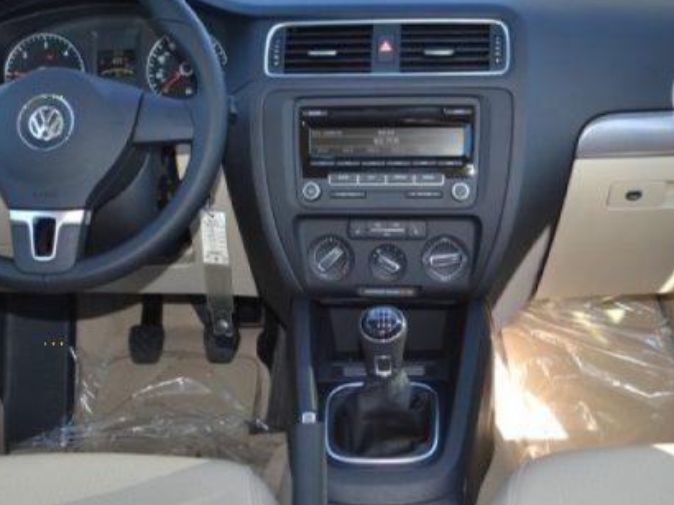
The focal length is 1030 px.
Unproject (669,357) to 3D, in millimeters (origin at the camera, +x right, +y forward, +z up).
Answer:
(954, 2911, -302)

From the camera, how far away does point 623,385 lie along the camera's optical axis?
2.83 metres

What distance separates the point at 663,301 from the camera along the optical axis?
303 centimetres

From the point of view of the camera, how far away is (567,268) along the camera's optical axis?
2.42m

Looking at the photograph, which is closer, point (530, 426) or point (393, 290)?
point (393, 290)

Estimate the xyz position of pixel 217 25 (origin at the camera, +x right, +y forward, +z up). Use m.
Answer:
(-0.25, 2.15, 0.47)

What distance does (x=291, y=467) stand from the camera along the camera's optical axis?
6.89ft

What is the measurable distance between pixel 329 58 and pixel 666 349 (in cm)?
145

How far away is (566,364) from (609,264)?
56 centimetres

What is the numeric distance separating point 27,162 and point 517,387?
1559mm

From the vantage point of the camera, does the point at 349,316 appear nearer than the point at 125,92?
No

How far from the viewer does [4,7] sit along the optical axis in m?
1.99

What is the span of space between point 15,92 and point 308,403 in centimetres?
83

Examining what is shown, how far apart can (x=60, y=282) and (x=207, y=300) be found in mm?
699

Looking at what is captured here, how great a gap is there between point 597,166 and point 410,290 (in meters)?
0.48

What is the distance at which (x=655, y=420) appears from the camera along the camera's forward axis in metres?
2.74

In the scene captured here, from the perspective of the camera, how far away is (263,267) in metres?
2.32

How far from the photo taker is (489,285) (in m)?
2.24

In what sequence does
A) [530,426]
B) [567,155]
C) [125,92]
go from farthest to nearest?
[530,426], [567,155], [125,92]

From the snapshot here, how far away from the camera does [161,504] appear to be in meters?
1.64

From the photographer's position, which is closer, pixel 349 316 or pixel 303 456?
pixel 303 456

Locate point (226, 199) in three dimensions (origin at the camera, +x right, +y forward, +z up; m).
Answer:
(-0.24, 2.21, 0.11)

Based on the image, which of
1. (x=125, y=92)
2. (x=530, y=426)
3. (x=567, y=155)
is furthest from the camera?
(x=530, y=426)
